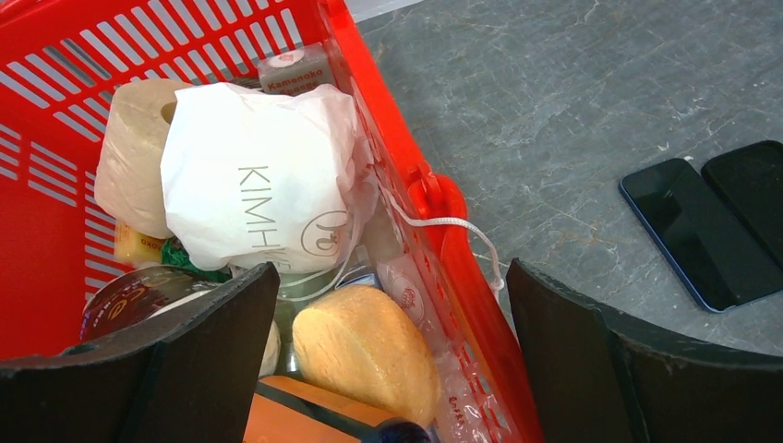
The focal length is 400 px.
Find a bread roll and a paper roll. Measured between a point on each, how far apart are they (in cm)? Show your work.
Bread roll: pixel (365, 346), depth ≈ 21.9 cm
Paper roll: pixel (134, 152), depth ≈ 31.5 cm
Offset in the image plane ≈ 22.8 cm
Depth offset = 31.5 - 21.9 = 9.6 cm
Distance = sqrt(offset in the image plane^2 + depth offset^2) = sqrt(22.8^2 + 9.6^2) = 24.7 cm
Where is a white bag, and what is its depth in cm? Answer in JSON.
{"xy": [254, 175], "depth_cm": 22.7}
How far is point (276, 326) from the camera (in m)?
0.287
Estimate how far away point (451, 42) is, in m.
0.523
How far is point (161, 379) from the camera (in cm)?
7.5
